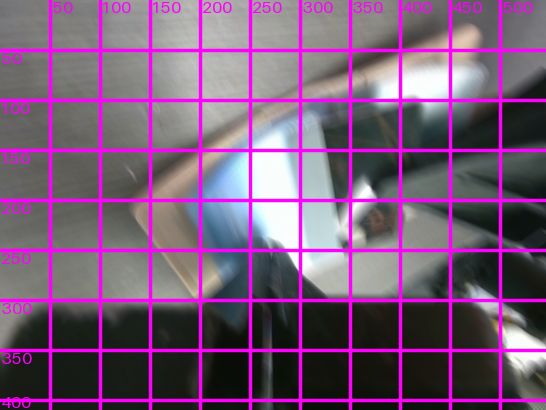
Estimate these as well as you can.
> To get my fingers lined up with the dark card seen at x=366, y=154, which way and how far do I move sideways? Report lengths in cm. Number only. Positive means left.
-4.3
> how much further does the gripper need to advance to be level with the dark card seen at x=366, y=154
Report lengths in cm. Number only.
2.6
